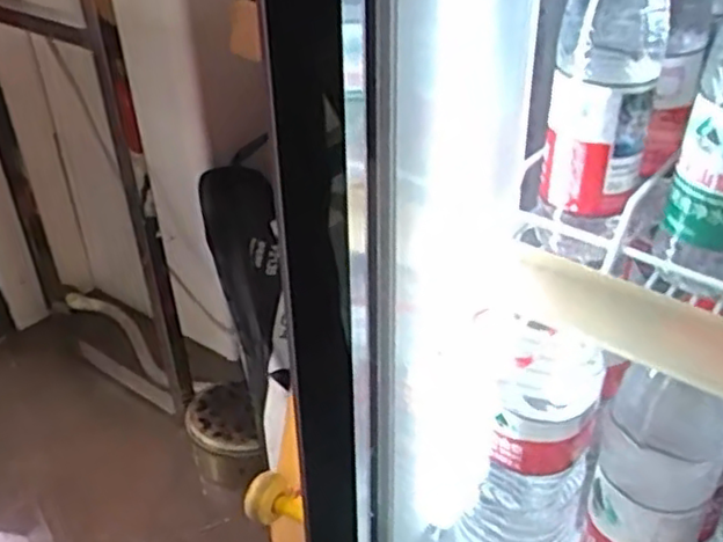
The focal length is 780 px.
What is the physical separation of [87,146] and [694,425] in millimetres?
870

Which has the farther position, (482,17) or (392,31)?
(482,17)

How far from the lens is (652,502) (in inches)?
22.63

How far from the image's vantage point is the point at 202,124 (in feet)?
3.187

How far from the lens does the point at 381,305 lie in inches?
18.64

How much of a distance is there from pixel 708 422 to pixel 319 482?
28.8 cm

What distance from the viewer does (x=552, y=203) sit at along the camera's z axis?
51.3cm

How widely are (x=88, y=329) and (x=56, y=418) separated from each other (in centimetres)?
14.0

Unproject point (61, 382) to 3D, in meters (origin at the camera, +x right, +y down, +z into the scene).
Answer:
(-0.453, 0.169, 1.190)

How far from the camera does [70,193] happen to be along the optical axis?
1225 millimetres

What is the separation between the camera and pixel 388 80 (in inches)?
15.69

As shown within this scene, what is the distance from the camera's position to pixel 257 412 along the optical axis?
0.917 metres

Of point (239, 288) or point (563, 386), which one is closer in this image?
point (563, 386)

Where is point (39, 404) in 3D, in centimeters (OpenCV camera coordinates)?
(-48.6, 20.2, 119.0)

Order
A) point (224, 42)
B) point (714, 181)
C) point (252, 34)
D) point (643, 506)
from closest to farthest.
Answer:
1. point (714, 181)
2. point (643, 506)
3. point (252, 34)
4. point (224, 42)

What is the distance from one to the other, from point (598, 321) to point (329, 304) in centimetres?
15.9

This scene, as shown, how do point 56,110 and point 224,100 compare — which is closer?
point 224,100

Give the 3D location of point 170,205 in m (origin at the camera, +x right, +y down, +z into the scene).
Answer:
(-0.253, -0.087, 1.044)

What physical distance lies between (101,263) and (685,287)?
3.294ft

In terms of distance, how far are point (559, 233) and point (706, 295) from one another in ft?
0.324

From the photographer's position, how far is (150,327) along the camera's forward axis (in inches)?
48.16

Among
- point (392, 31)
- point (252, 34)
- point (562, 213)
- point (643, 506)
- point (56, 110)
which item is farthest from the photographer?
point (56, 110)

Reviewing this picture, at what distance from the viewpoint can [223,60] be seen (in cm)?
91.3
